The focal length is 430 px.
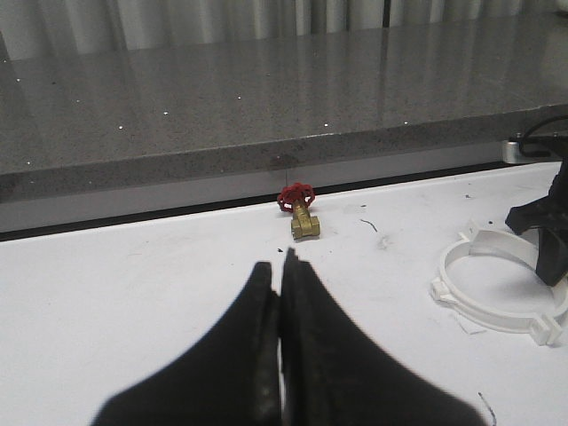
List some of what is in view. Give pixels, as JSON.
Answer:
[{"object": "ring", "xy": [498, 311]}]

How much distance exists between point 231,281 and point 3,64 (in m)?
0.884

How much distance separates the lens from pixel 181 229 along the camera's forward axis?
0.582 meters

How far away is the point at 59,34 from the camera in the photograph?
1.043m

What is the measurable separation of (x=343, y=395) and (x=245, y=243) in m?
0.491

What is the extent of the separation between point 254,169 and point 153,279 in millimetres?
197

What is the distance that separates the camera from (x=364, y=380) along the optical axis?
6.8cm

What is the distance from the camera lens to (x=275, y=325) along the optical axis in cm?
9.9

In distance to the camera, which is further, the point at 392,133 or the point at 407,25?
the point at 407,25

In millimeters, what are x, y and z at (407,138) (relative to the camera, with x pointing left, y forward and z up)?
(-173, 615, 77)

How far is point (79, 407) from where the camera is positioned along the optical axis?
1.206 feet

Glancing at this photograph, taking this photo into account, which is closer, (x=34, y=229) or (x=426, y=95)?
(x=34, y=229)

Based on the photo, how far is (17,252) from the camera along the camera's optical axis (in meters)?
0.553

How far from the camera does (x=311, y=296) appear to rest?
0.101m

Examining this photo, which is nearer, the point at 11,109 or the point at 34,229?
the point at 34,229

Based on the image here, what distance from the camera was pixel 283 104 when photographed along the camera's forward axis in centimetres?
70.0

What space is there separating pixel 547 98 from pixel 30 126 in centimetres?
77.8

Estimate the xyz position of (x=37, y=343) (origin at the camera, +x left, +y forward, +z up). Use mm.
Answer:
(241, 427, -147)
